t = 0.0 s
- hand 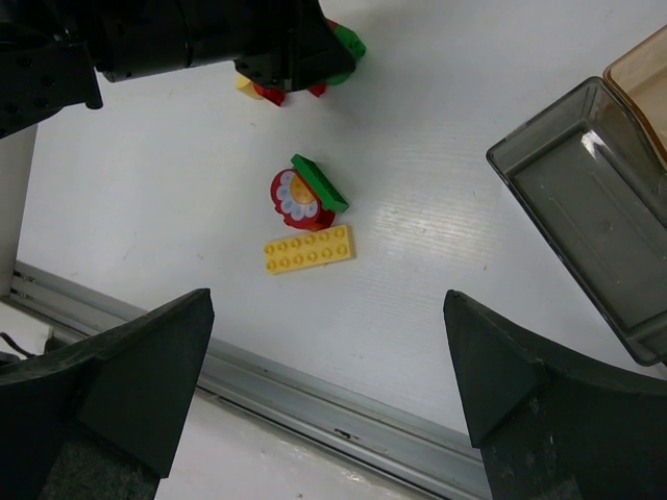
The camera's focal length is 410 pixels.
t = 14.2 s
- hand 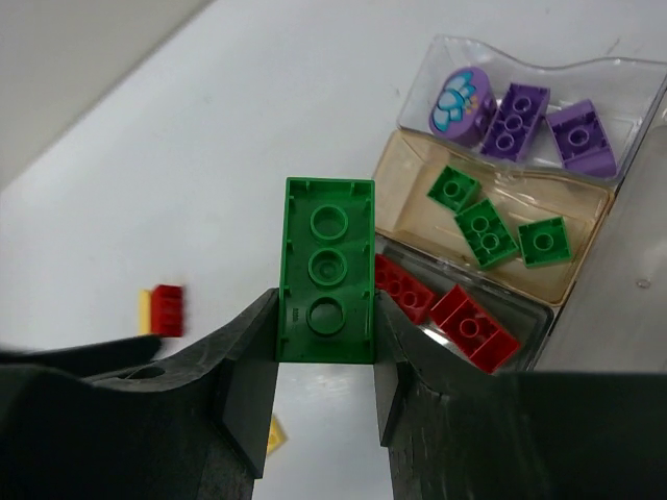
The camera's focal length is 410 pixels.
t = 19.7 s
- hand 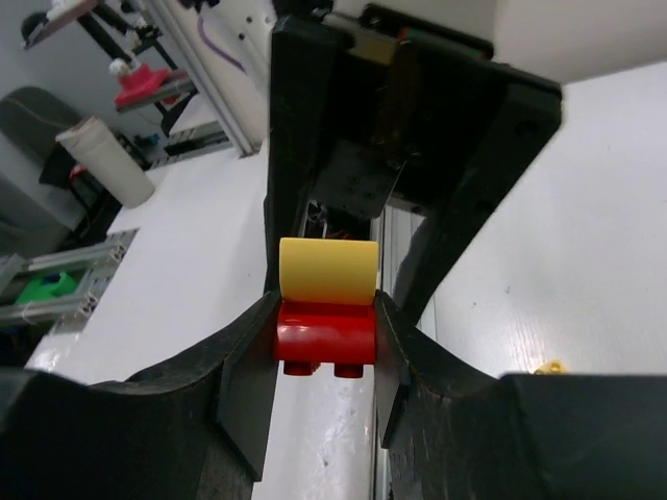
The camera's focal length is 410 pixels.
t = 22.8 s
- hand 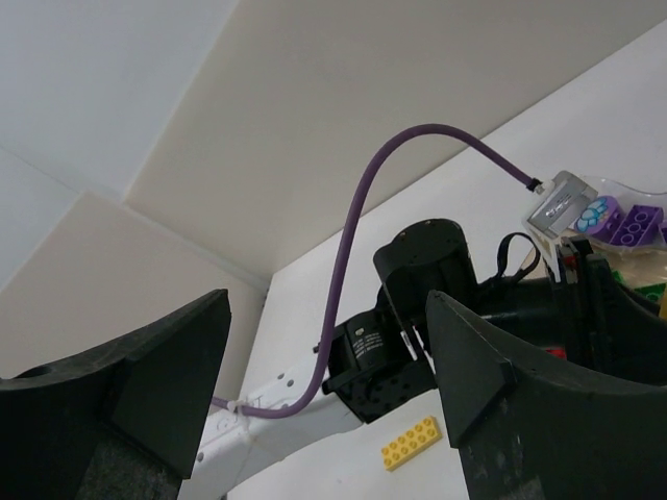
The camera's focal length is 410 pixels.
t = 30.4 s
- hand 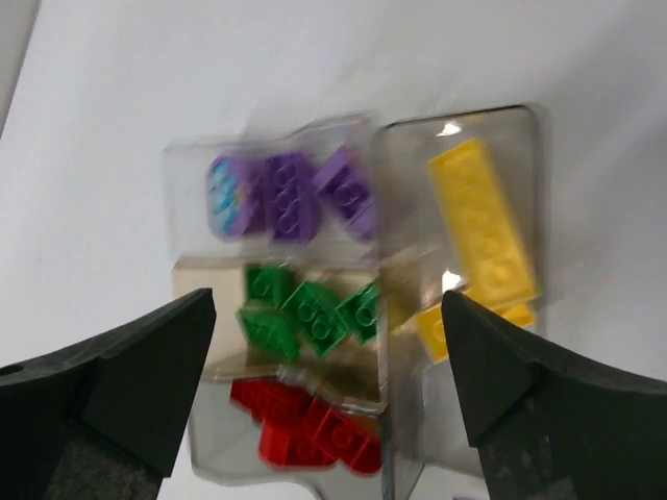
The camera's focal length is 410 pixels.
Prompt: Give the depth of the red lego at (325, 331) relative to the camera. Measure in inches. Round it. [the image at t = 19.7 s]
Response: 5 inches.

